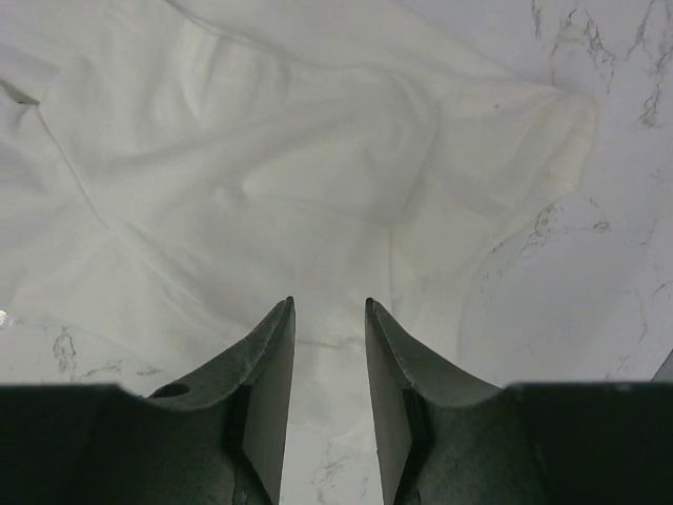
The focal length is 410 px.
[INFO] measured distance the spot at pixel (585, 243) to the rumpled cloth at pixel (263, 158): 0.216 m
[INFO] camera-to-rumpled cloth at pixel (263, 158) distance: 0.219 m
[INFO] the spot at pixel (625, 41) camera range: 0.247 m
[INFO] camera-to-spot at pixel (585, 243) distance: 0.271 m
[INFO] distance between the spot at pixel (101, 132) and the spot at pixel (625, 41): 0.305 m
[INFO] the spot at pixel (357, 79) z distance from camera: 0.223 m
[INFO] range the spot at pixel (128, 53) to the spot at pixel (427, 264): 0.198 m
